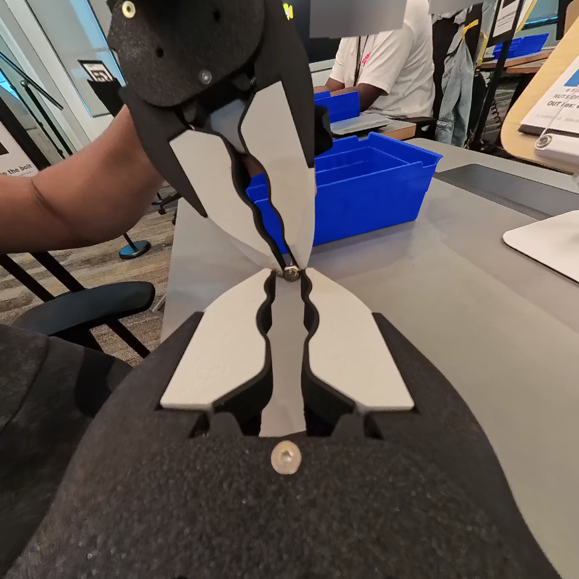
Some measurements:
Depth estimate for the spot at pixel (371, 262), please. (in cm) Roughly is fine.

The depth is 36 centimetres.

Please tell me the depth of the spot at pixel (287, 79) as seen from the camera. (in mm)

Somewhere near 114 millimetres.

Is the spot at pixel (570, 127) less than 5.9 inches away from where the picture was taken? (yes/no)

no

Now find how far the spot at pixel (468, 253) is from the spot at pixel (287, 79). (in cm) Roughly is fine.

I get 35 centimetres.

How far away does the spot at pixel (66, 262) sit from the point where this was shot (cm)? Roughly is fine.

I'd estimate 201 centimetres.

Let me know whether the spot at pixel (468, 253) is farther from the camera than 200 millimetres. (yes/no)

yes

